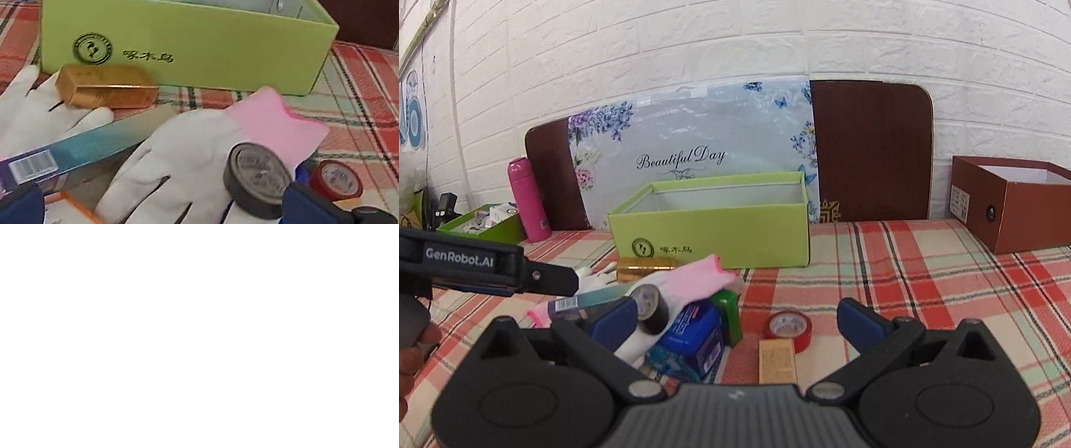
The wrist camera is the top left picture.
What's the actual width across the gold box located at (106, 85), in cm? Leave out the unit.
3.5
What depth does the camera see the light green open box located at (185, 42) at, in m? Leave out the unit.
0.375
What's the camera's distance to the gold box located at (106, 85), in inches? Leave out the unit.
13.4
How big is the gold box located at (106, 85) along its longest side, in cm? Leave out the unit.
8.7
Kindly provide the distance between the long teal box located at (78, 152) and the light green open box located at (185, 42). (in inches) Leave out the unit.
6.1
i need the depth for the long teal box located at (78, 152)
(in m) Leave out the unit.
0.268
